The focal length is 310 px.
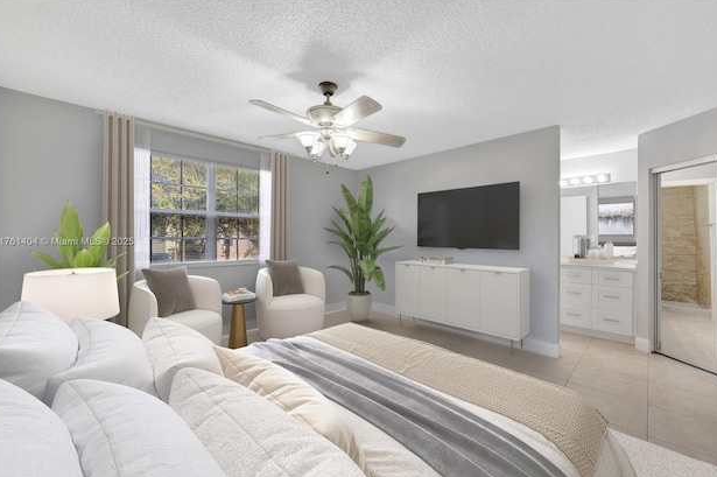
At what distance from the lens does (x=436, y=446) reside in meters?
0.92

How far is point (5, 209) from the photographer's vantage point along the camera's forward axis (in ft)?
8.34

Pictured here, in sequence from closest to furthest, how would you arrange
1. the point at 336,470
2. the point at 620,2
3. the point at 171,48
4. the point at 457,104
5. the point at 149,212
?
the point at 336,470 → the point at 620,2 → the point at 171,48 → the point at 457,104 → the point at 149,212

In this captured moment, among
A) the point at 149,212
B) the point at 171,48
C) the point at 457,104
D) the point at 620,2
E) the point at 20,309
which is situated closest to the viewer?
the point at 20,309

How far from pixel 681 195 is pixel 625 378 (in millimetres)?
1914

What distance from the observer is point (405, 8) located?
5.13 feet

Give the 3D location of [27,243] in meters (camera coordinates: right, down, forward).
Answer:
(-2.82, 0.04, 2.65)

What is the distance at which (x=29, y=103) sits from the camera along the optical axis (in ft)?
8.60

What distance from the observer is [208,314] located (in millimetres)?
2850

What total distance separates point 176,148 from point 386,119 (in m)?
2.33

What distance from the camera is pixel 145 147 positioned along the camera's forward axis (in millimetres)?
3167

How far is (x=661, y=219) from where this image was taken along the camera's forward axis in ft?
10.5

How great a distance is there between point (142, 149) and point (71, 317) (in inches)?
85.8

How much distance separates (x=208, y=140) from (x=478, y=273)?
11.2 ft

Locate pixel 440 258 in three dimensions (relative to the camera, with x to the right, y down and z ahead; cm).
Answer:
(103, 25, 395)

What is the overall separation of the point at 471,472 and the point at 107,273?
197 cm

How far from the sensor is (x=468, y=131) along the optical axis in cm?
338

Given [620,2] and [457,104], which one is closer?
[620,2]

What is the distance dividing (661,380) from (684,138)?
7.29ft

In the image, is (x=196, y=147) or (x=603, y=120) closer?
(x=603, y=120)

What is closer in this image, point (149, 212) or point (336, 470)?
point (336, 470)

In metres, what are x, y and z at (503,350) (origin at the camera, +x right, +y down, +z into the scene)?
(1.54, 1.19, 3.30)

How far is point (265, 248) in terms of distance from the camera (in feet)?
13.5
